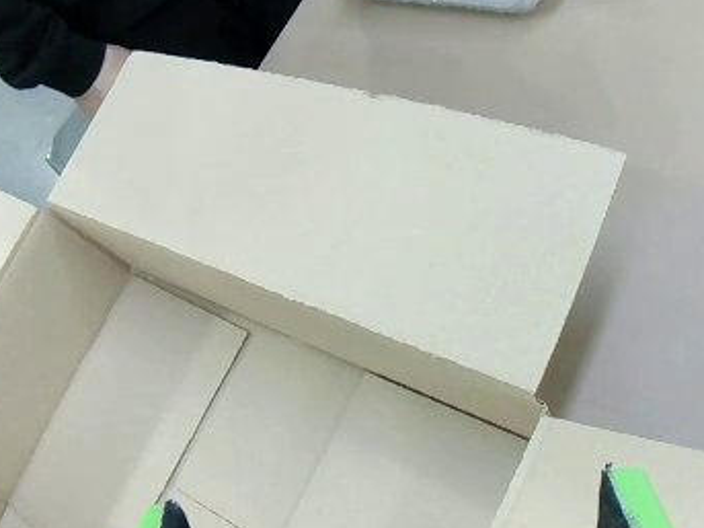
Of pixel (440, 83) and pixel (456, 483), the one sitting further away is pixel (440, 83).
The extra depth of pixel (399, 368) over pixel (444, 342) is 6.7 centimeters.
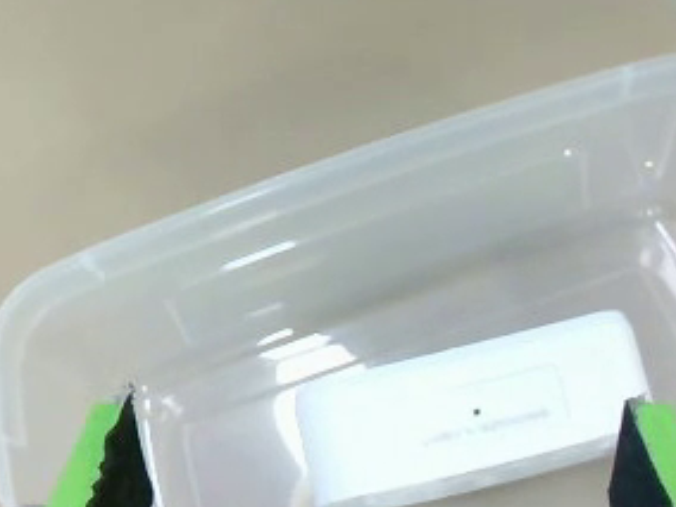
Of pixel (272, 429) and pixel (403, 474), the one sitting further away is pixel (272, 429).
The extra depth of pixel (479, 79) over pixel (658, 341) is 7.0 centimeters.
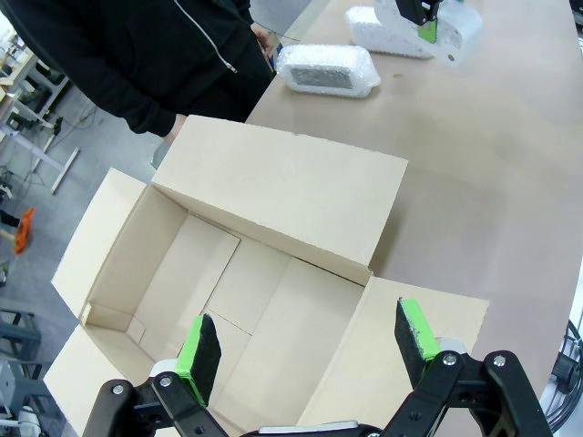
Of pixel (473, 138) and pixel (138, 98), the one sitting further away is pixel (138, 98).
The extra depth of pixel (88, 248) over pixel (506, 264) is 11.7 centimeters.
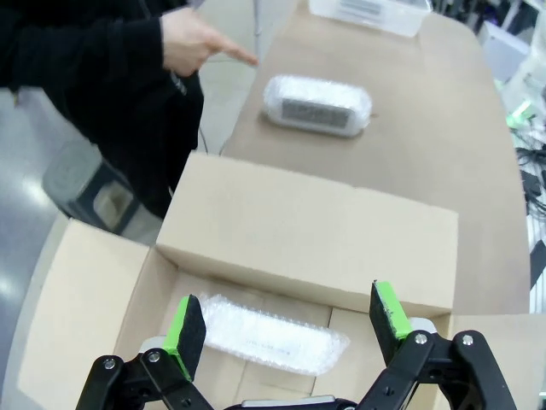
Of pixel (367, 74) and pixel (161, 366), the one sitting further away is pixel (367, 74).
